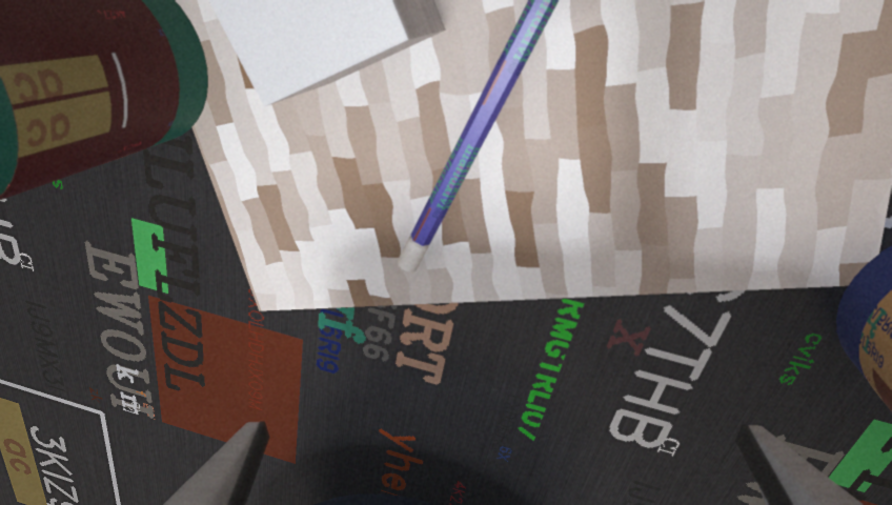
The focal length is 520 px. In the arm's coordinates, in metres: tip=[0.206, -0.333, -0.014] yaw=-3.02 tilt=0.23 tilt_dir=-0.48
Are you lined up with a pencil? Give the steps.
Pencil: pixel (478, 127)
Spot straight below the gripper: (523, 278)
Offset right in the image ≈ -0.016 m
Offset up in the image ≈ 0.054 m
Image right, in the arm's axes = (cos(yaw), sin(yaw)) = (cos(-3.02), sin(-3.02)) = (-0.993, -0.121)
Image up, in the arm's axes = (-sin(yaw), cos(yaw)) = (0.121, -0.993)
Move = offset right × image right + offset up × image up = -0.016 × (-0.993, -0.121) + 0.054 × (0.121, -0.993) = (0.022, -0.052) m
Goal = tip + move = (0.206, -0.333) + (0.022, -0.052) = (0.228, -0.385) m
Distance to move = √(0.022² + (-0.052)²) = 0.056 m
Lined up (within 0.02 m)? 0.056 ≥ 0.02, so no
